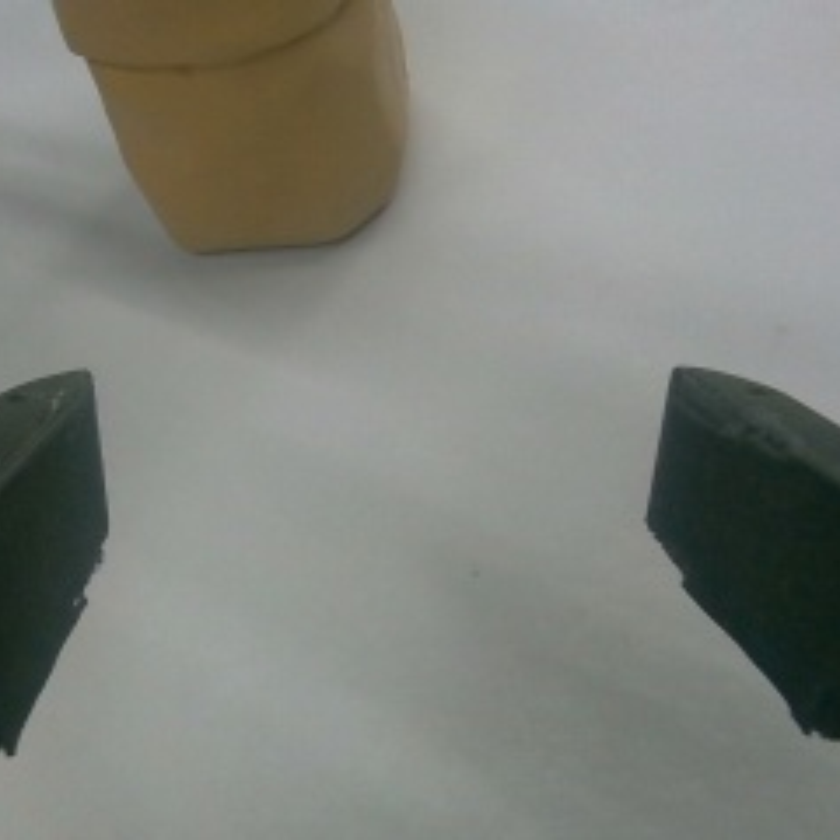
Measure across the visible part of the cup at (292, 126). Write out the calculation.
Physical size ≈ 6.6 cm
Endpoints: (113, 126), (404, 126)
Size in pixels = 404 - 113 = 291 px
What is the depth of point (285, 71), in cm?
14.9
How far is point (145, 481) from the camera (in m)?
0.168
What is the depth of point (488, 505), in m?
0.150
